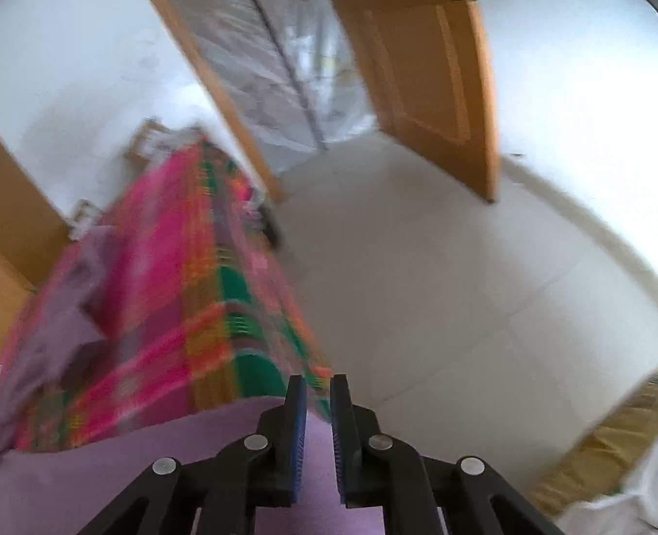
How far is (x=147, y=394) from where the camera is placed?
0.447 ft

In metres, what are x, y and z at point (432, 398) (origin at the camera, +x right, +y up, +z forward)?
(0.285, -0.347, 0.718)

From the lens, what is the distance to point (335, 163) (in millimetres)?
1696

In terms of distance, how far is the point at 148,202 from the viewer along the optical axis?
0.359 meters

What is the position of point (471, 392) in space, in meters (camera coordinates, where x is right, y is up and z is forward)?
(0.390, -0.324, 0.687)

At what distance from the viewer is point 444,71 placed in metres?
0.891

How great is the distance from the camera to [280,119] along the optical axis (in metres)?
1.604

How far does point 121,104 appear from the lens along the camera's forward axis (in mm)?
952

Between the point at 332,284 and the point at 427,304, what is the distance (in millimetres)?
363

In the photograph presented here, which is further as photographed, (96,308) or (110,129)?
(110,129)

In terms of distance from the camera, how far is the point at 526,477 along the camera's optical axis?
0.478 metres

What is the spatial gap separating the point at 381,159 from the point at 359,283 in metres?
0.845

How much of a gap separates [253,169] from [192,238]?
1351 millimetres

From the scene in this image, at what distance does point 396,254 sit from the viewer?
1.091 m

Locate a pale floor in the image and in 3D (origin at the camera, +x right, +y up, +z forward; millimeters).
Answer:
(468, 281), at (460, -35, 911)

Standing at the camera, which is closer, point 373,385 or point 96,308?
point 96,308

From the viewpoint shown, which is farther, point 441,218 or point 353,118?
point 353,118

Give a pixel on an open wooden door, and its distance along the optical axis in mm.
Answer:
[429,62], 931 mm

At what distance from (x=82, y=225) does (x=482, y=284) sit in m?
1.734
